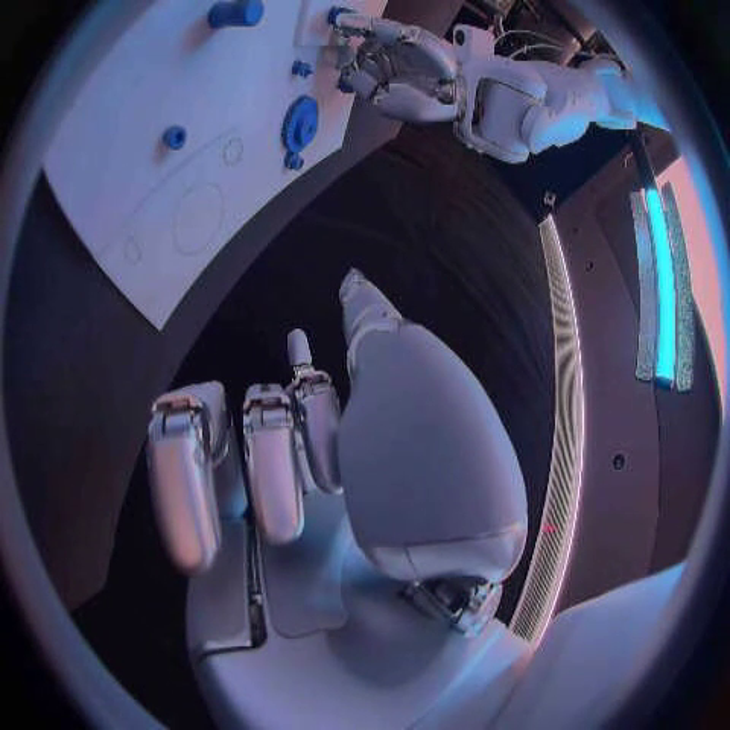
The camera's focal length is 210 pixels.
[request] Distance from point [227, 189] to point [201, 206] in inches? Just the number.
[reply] 1.3
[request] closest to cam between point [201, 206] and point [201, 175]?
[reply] point [201, 175]
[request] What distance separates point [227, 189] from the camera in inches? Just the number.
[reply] 6.2
